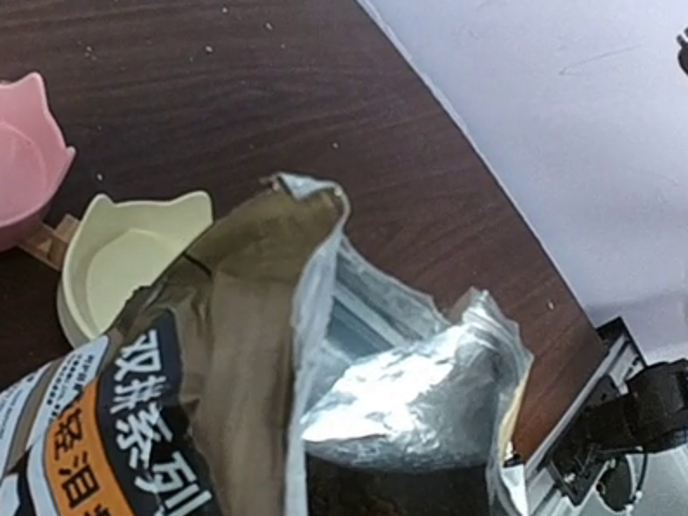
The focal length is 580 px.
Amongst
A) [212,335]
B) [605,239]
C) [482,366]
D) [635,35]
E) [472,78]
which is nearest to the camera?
[212,335]

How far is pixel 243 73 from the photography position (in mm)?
599

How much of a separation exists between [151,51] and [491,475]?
52.3 centimetres

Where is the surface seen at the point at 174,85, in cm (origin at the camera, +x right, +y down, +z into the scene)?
(-16.3, -16.8, 53.3)

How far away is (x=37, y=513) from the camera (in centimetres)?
10.9

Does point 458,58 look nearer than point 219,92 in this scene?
No

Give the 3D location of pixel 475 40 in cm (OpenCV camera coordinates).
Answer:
(19.5, -31.5, 79.7)

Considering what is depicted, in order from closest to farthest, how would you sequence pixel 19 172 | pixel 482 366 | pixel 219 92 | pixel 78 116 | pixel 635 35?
pixel 482 366, pixel 19 172, pixel 78 116, pixel 219 92, pixel 635 35

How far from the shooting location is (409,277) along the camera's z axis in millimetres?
579

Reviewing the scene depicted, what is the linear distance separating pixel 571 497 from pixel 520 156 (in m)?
0.472

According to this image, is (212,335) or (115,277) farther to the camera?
(115,277)

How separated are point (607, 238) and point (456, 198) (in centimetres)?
24.1

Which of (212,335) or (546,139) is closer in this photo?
(212,335)

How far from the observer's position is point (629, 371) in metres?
0.743

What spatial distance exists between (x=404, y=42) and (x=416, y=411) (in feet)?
2.659

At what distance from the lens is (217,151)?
0.521 metres

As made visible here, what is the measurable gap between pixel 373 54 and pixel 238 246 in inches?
28.01

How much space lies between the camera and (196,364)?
0.106m

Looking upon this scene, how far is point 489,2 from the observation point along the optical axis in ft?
2.504

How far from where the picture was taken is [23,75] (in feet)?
1.445

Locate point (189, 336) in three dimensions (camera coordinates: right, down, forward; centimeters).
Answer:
(-3.0, 1.6, 11.1)

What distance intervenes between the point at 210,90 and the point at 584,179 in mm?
509

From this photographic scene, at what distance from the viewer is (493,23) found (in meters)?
0.771
